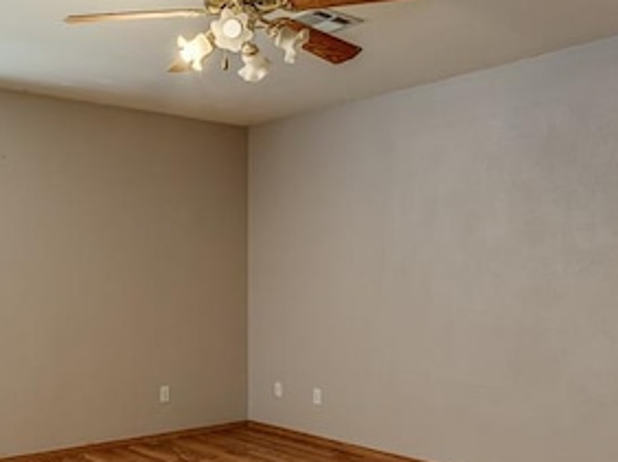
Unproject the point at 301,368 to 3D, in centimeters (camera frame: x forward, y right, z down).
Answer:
(553, -8, 107)

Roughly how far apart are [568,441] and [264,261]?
2.60 m

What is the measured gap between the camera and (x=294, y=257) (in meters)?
5.63

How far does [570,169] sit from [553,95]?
0.43m

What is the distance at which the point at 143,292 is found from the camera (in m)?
5.24

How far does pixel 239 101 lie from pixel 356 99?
818 mm

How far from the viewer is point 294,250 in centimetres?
564

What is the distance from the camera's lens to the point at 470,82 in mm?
4699

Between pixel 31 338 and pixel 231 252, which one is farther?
pixel 231 252

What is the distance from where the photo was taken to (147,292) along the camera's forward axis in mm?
5265

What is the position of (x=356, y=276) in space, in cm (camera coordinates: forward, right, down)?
(523, 30, 33)

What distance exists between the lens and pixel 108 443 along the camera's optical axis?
495 cm

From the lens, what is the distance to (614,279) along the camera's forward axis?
13.4ft

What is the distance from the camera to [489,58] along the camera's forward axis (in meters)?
4.38

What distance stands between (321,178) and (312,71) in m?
1.17

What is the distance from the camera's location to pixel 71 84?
14.5 feet

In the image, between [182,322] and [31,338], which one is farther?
[182,322]

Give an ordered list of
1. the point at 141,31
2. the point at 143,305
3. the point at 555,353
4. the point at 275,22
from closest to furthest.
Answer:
the point at 275,22 → the point at 141,31 → the point at 555,353 → the point at 143,305

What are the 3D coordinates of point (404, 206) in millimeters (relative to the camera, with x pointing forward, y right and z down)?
(4993, 600, -154)

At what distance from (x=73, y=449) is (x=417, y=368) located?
2.41 metres

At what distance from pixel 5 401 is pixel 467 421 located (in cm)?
294

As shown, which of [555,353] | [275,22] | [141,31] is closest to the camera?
[275,22]

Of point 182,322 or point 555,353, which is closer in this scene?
point 555,353
